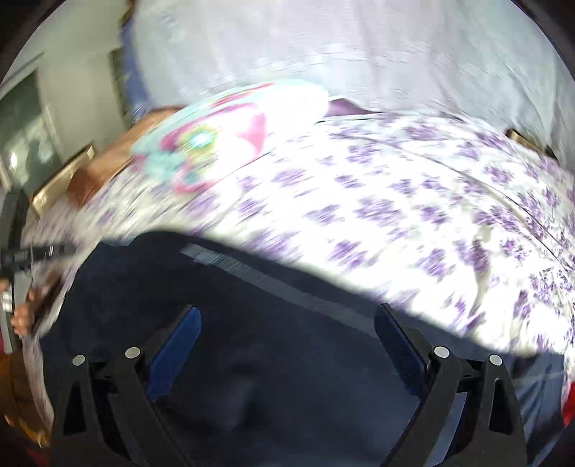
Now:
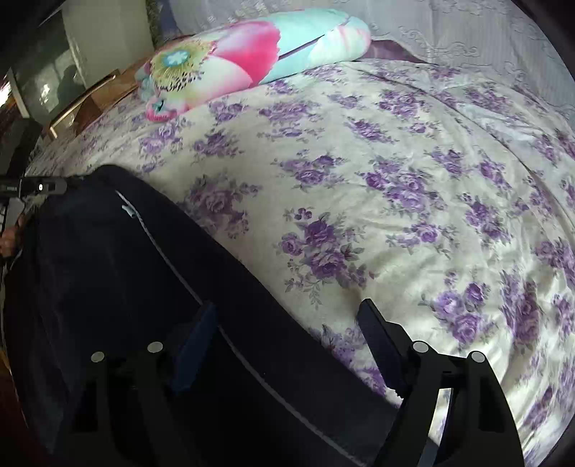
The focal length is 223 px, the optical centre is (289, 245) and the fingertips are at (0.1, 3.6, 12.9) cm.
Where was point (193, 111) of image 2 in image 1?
[221, 183]
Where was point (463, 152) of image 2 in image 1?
[410, 178]
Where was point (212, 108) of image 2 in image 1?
[236, 179]
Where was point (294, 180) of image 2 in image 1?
[315, 224]
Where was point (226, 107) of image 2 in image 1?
[245, 178]
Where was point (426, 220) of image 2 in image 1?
[398, 225]
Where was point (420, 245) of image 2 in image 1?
[398, 239]
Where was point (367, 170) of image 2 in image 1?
[355, 208]
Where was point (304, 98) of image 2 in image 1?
[298, 165]
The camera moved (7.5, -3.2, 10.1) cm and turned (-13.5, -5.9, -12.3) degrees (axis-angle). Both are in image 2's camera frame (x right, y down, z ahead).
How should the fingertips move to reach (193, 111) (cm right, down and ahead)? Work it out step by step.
Same point in image 1: (221, 183)
Lens distortion: too large to triangulate
Depth by eye: about 22.8 cm
Right of the camera: about -12.3 cm
Down from the camera: about -17.1 cm
Offset = (right, down, depth) - fingertips = (-12.3, -17.1, 22.8) - (0.1, 3.6, 12.9) = (-12.4, -20.7, 9.9) cm
Between the fingers? no
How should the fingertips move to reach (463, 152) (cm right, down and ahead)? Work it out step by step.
Same point in image 1: (410, 178)
Lens distortion: too large to triangulate
Depth by eye: about 17.9 cm
Right of the camera: about 19.9 cm
Down from the camera: about -10.6 cm
Offset = (right, down, depth) - fingertips = (19.9, -10.6, 17.9) - (0.1, 3.6, 12.9) = (19.8, -14.2, 5.0) cm
Between the fingers? no
